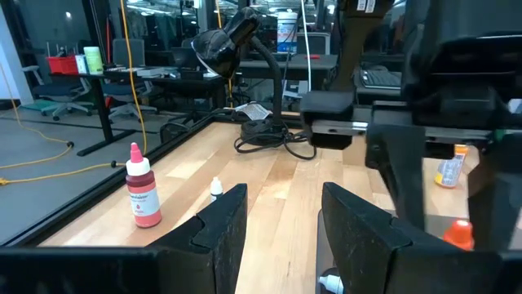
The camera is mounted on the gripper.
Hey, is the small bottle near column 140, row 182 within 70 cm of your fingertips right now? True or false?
True

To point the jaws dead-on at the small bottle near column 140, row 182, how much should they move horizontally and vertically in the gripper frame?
Left 17.0 cm, then down 10.0 cm

